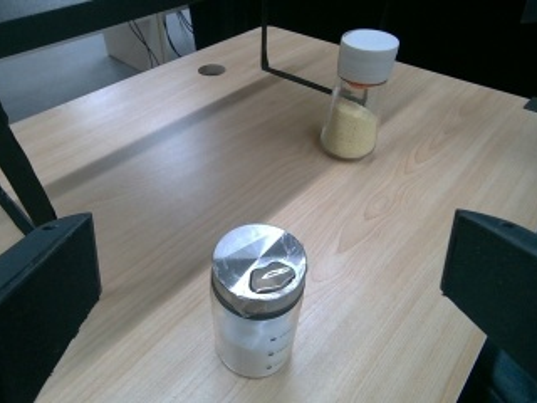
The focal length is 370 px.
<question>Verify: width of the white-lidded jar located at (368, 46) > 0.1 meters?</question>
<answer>no</answer>
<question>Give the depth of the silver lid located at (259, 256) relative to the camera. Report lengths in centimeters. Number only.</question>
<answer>26.7</answer>
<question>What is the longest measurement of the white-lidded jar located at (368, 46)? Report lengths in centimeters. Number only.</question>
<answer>17.9</answer>
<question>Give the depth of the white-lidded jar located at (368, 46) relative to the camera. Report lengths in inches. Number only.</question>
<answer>18.3</answer>
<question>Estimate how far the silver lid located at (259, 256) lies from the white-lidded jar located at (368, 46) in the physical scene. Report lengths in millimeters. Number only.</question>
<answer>346</answer>
